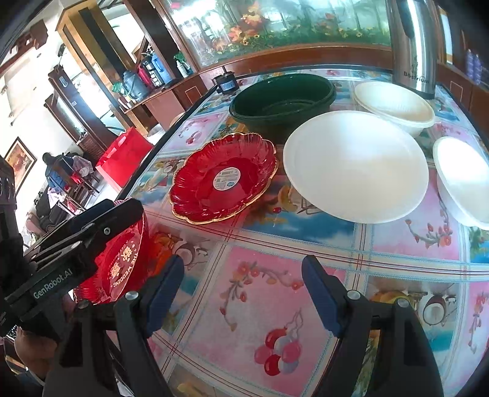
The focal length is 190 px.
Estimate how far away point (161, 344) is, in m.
0.157
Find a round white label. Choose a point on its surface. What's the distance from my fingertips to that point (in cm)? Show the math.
Where the fingertips would meet: pixel (244, 258), depth ≈ 12.9 cm
Round white label: pixel (228, 177), depth ≈ 26.9 cm
Forward = object depth − fingertip depth = 26.9 − 12.9 = 14.0 cm
Right of the fingertips ≈ -2.1 cm
Down from the fingertips ≈ -7.9 cm
Distance = √(forward² + right² + down²) = √(14.0² + (-2.1)² + (-7.9)²) = 16.2 cm
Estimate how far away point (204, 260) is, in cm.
20.6
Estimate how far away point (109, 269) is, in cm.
25.3
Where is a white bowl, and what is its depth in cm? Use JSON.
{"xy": [354, 164], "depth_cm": 19.7}
